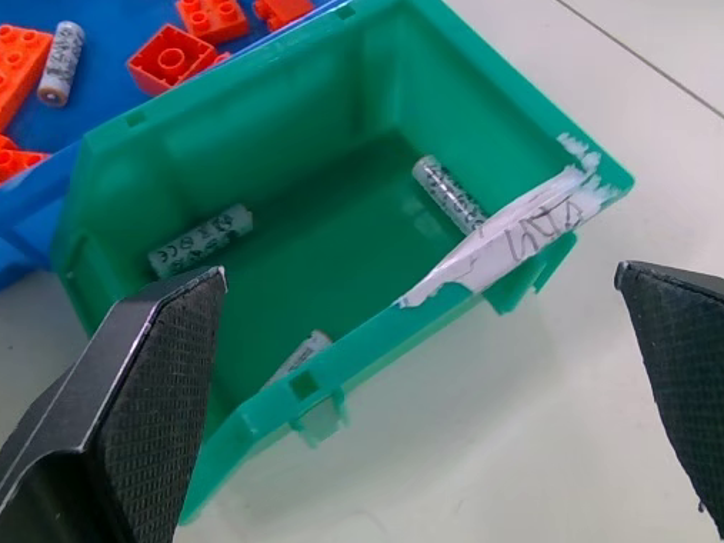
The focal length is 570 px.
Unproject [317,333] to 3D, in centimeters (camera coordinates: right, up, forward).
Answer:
(-1.8, -2.5, 22.6)

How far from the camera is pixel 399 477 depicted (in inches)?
8.23

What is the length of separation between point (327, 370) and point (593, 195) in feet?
0.331

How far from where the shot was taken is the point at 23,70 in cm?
27.7

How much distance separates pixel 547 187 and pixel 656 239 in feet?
0.317

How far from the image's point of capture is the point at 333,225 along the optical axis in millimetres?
246

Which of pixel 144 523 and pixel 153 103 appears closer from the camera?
pixel 144 523

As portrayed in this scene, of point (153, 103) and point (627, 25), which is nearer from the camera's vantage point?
point (153, 103)

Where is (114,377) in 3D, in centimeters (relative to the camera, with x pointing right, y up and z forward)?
(-2.8, -1.2, 6.3)

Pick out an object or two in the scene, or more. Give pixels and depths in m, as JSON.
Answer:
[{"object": "green bin", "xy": [317, 133], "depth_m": 0.244}]

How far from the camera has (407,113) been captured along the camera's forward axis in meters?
0.253

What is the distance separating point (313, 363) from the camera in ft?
0.520

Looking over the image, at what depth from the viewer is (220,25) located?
282 millimetres

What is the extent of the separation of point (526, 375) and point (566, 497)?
0.146 ft

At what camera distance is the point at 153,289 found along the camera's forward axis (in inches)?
3.36

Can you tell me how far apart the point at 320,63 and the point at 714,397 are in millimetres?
181

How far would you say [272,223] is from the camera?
24.8 centimetres
